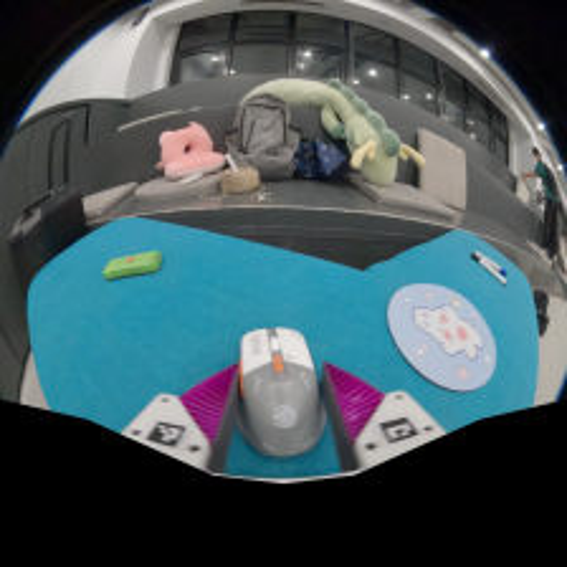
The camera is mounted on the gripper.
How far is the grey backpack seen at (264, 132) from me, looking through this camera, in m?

0.812 metres.

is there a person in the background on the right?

yes, there is

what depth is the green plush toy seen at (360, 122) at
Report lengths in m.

0.746 metres.

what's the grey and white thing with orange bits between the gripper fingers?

it's a computer mouse.

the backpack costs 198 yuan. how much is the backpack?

the backpack costs 198 yuan.

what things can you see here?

a mouse, a round mat with a cartoon animal, a marker, a green case, a backpack, plush toys, cushions and a person

